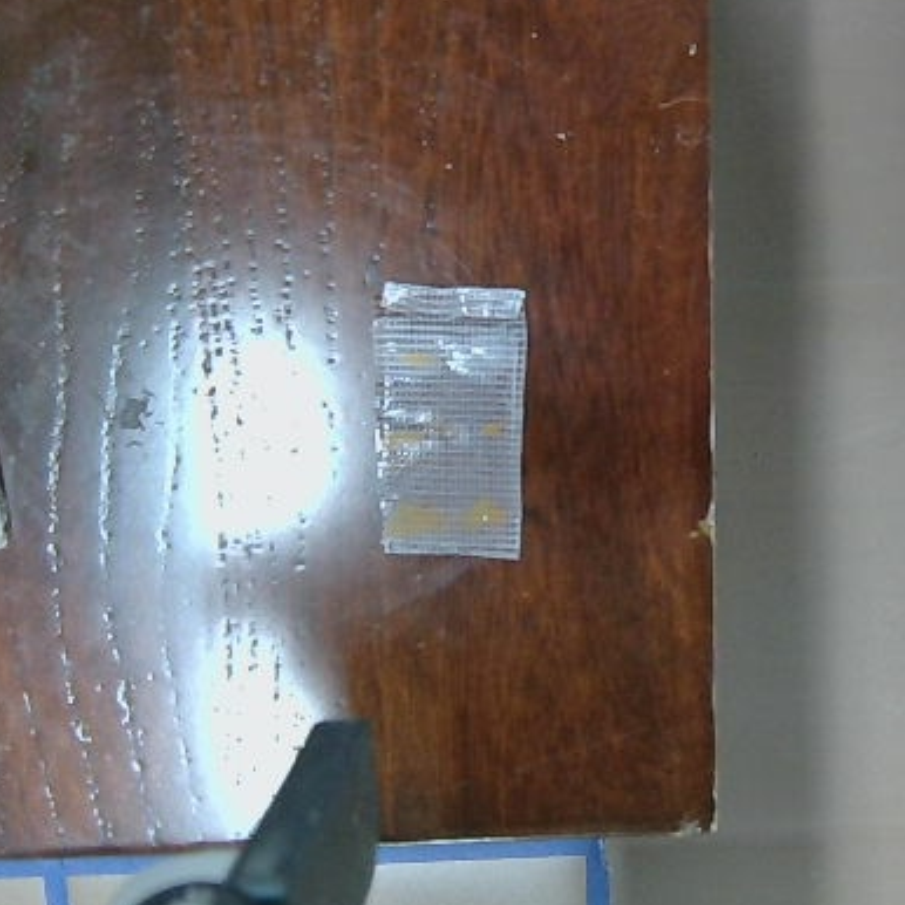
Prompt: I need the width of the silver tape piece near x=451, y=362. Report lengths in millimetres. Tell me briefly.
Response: Maybe 31 millimetres.

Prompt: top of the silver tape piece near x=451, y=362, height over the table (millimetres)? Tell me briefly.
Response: It reaches 184 millimetres.

